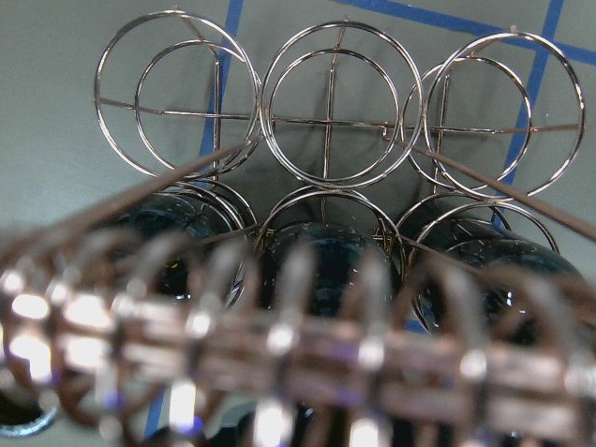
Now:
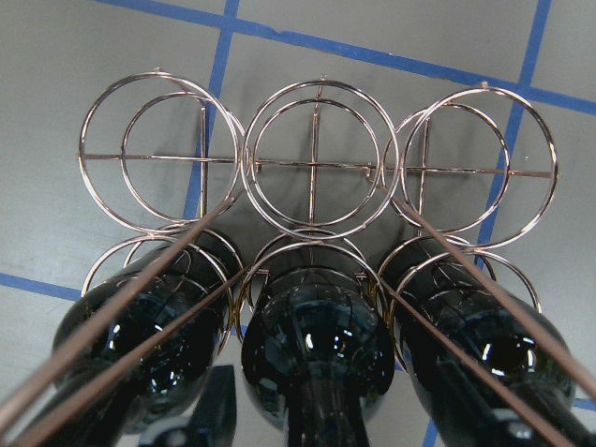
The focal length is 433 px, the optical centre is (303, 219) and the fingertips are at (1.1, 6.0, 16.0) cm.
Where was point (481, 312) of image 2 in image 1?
[503, 257]
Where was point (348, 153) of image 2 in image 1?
[364, 111]
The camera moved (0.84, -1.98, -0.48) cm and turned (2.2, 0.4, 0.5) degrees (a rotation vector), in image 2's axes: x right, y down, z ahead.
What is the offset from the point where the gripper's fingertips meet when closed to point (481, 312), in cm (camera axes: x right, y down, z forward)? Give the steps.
In image 1: (503, 257)
Lens distortion: small
Corrected for the turn = (503, 257) rotated by (-2.2, -0.4, -0.5) degrees = (501, 272)
Shift in y = 272 - 312 = -40 px
Pixels from centre = 272 - 219 = 53 px
Depth = (focal length × move down - pixels from centre × move ahead) / shift = (433 × (-1.98) - 53 × (-0.48)) / (-40) = (-857.34 - (-25.44)) / (-40) = -831.9 / (-40) = 20.8 cm
Right of the camera = (x - centre x) × depth / focal length = (481 - 303) × 20.8 / 433 = 8.6 cm
Down from the camera = (y - centre y) × depth / focal length = (312 - 219) × 20.8 / 433 = 4.5 cm
From the fingertips = (right, down, depth) - fingertips = (8.6, 4.5, 20.8) - (1.1, 6.0, 16.0) = (7.5, -1.5, 4.8) cm
Would closing now pinch that exact spot? no
